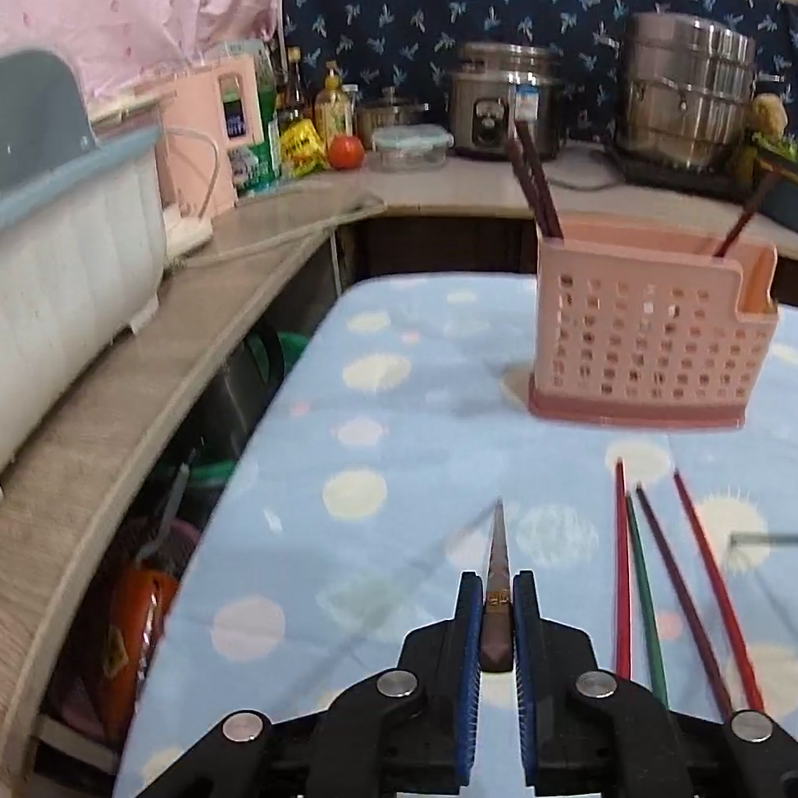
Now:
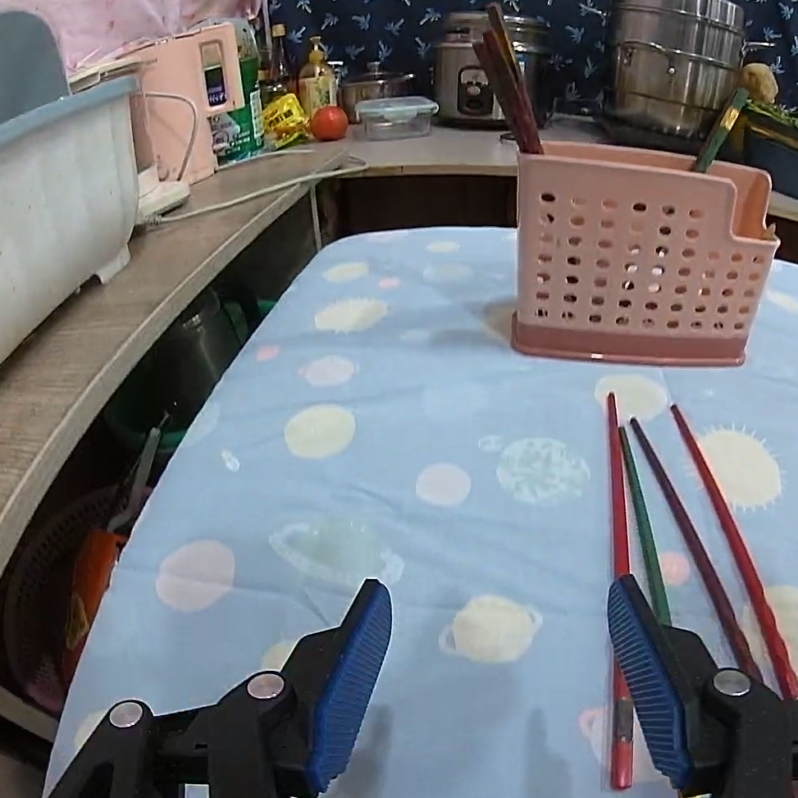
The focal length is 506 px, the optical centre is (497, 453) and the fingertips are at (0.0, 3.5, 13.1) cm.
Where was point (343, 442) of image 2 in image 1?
[376, 505]
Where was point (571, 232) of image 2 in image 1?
[587, 312]
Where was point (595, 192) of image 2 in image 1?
[610, 276]
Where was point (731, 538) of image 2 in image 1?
[721, 599]
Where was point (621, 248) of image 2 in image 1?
[632, 327]
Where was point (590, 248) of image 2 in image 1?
[604, 328]
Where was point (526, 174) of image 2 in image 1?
[547, 258]
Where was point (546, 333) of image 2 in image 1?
[561, 399]
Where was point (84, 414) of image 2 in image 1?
[133, 478]
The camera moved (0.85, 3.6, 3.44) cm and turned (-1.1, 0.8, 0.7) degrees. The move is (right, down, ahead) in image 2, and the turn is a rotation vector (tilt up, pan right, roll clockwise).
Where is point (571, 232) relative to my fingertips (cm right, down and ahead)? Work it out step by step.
Same point in image 1: (587, 312)
Lens distortion: too large to triangulate
Depth: about 29.3 cm
Right of the camera: about 4.6 cm
Down from the camera: about -13.9 cm
Offset = (right, down, depth) - fingertips = (4.6, -13.9, 29.3) - (0.0, 3.5, 13.1) = (4.6, -17.4, 16.2) cm
Between the fingers? no
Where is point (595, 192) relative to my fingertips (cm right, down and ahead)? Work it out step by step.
Same point in image 1: (610, 276)
Lens distortion: too large to triangulate
Depth: about 27.1 cm
Right of the camera: about 5.9 cm
Down from the camera: about -15.7 cm
Offset = (right, down, depth) - fingertips = (5.9, -15.7, 27.1) - (0.0, 3.5, 13.1) = (5.9, -19.2, 14.0) cm
Between the fingers? no
